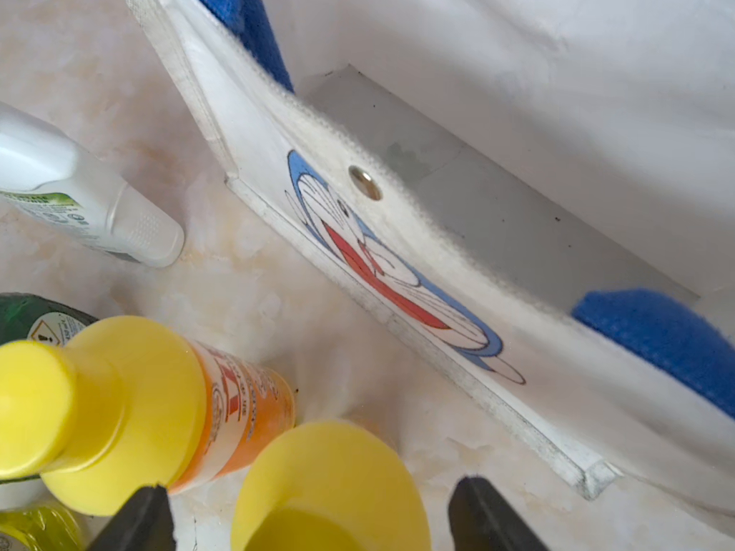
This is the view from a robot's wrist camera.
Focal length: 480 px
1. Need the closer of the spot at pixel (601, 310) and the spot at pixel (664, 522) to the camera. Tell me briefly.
That would be the spot at pixel (601, 310).
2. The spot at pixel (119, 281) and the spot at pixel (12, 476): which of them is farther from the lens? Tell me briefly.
That's the spot at pixel (119, 281).
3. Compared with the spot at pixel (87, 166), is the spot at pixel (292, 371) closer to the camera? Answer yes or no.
no
